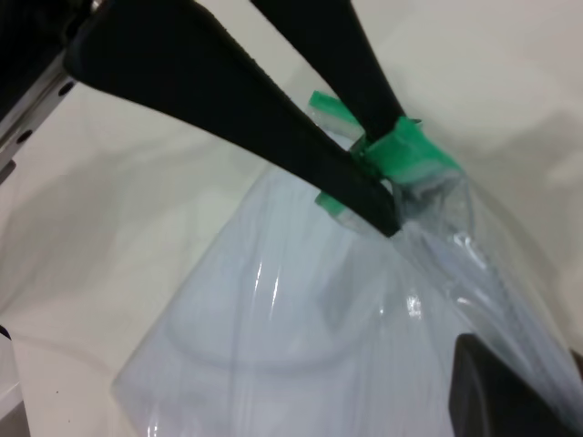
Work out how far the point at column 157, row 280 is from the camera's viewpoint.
37.9 centimetres.
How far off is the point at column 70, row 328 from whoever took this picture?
40.6 centimetres.
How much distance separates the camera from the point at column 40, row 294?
43.6 centimetres.
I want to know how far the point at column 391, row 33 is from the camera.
35.0 centimetres.
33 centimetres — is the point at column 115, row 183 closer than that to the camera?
Nope.
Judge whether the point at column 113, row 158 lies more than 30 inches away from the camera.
Nope.
